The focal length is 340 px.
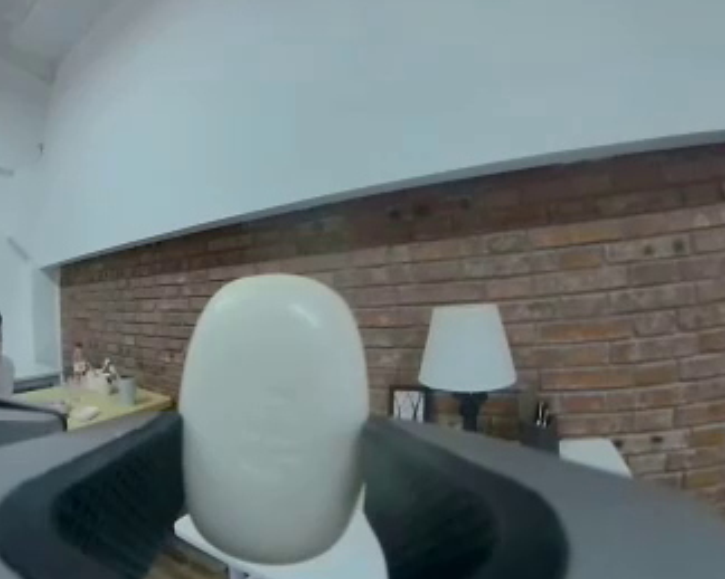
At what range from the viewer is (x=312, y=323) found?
0.302ft

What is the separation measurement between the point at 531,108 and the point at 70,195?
6.892 ft

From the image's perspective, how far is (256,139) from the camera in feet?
3.127

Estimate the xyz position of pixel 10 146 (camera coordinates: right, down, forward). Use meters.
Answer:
(-2.285, -0.928, 1.350)

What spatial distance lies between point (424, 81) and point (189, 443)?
93.3cm

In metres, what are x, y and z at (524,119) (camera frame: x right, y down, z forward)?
(0.390, -0.380, 0.718)

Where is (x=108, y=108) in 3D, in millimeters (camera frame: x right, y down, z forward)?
(-1257, -922, 1253)

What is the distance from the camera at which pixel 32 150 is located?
1.507 m

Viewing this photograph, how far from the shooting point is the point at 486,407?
0.891 metres

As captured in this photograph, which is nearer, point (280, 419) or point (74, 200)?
point (280, 419)

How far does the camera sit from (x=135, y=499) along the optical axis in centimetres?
6.2

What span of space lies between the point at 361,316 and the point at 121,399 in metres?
1.022

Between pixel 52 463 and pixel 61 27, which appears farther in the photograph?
pixel 61 27

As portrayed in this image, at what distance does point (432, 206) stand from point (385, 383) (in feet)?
1.693

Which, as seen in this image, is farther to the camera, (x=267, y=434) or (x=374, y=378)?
(x=374, y=378)

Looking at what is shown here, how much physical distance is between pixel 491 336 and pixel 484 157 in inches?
15.75

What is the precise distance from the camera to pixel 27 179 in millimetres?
1499

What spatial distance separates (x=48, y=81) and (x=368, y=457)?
10.262ft

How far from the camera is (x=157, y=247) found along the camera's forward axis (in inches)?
51.73

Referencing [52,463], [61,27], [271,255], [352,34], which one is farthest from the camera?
[61,27]

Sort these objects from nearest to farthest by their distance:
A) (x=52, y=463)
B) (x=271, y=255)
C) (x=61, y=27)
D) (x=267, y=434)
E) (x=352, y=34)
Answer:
(x=52, y=463) < (x=267, y=434) < (x=352, y=34) < (x=271, y=255) < (x=61, y=27)

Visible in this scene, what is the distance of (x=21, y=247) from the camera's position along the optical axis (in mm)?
1480

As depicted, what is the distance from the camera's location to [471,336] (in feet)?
2.379
